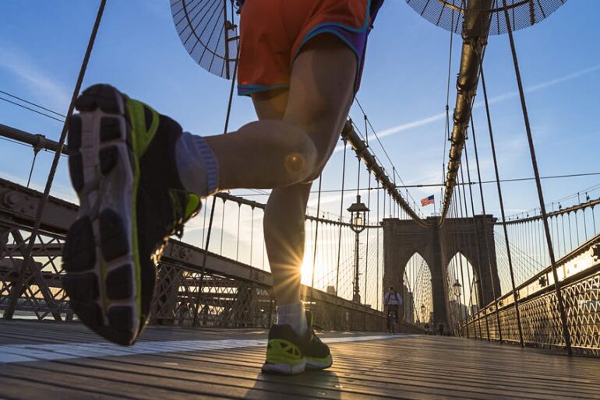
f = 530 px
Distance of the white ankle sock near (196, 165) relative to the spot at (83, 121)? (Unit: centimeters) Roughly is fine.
approximately 14 centimeters
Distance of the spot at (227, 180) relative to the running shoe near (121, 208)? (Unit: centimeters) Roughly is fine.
approximately 14 centimeters
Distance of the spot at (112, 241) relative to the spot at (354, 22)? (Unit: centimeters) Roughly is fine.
approximately 47 centimeters
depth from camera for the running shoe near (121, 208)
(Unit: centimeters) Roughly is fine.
approximately 61 centimeters
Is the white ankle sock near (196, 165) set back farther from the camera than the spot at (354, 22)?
no
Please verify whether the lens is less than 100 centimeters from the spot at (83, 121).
yes
